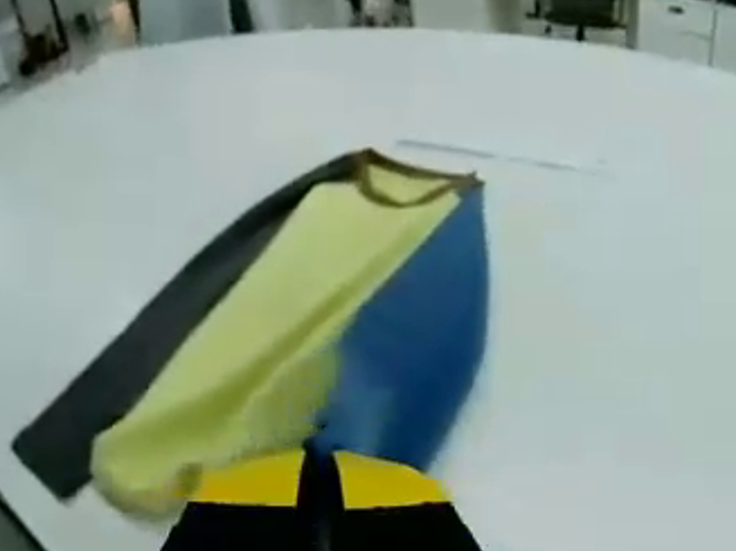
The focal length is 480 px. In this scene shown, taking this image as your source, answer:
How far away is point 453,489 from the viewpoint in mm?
259

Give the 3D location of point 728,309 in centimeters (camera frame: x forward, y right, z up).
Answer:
(32.3, 30.9, -3.4)

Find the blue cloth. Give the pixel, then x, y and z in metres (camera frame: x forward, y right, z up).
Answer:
[397, 358], at (0.301, 0.019, -0.053)

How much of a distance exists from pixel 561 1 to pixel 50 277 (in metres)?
3.35

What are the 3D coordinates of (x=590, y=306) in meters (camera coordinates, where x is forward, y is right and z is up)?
(0.352, 0.178, -0.027)

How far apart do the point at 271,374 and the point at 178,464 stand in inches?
3.25

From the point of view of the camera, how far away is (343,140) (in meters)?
0.62

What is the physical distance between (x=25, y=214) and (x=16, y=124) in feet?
2.43

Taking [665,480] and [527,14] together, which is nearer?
[665,480]

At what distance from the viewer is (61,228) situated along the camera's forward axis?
53.9 centimetres

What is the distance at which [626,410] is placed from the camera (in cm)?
27.8

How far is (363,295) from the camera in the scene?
1.146ft

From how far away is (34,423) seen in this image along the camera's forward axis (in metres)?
0.30

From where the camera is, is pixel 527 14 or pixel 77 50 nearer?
pixel 527 14

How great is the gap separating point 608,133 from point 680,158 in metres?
0.11

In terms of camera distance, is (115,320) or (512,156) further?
(512,156)

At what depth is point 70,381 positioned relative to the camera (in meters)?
0.34

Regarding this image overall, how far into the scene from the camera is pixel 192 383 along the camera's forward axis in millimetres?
295
